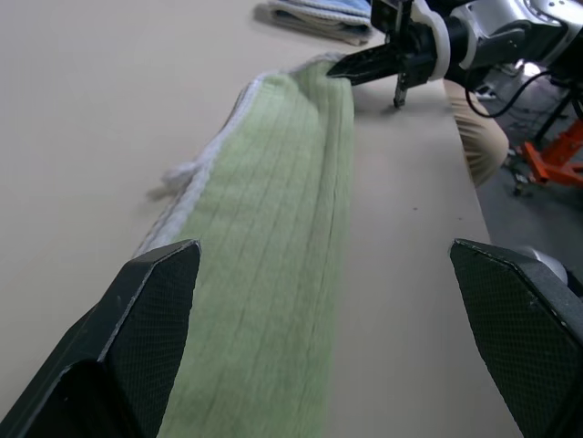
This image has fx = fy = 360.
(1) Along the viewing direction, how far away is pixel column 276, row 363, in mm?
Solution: 169 mm
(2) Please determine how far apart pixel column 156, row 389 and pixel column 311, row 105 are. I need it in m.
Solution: 0.325 m
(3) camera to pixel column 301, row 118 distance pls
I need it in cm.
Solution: 33.4 cm
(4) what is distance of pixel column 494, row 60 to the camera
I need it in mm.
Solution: 346 mm
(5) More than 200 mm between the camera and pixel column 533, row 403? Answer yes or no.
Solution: no
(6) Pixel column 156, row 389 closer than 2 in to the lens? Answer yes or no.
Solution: no
